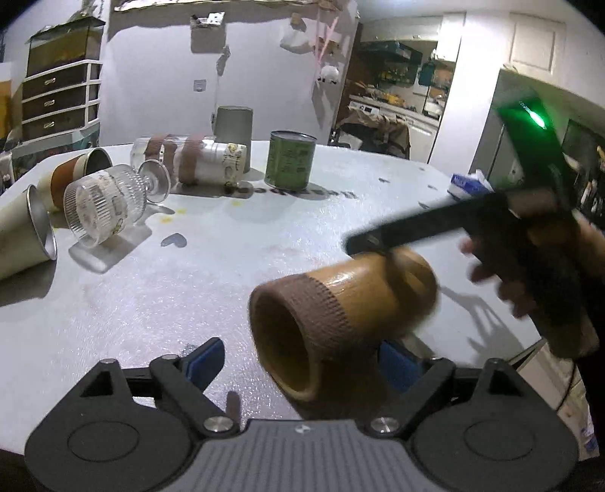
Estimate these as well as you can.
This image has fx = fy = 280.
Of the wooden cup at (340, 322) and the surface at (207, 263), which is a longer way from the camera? The surface at (207, 263) is the more distant one.
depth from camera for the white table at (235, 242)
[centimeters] About 29.5 centimeters.
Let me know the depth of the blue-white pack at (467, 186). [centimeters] The camera is 56.2 centimeters from the blue-white pack at (467, 186).
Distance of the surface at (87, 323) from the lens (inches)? 6.9 inches.
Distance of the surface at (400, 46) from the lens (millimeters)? 2098 millimeters or so.
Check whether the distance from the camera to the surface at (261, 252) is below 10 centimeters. No
